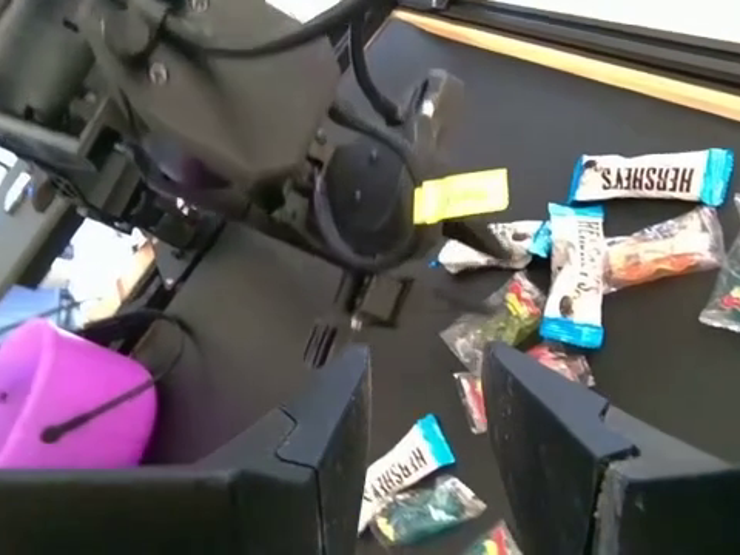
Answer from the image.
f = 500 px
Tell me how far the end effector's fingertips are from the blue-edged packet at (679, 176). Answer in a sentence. Distance from the claw tips to the blue-edged packet at (679, 176) is estimated at 0.247 metres.
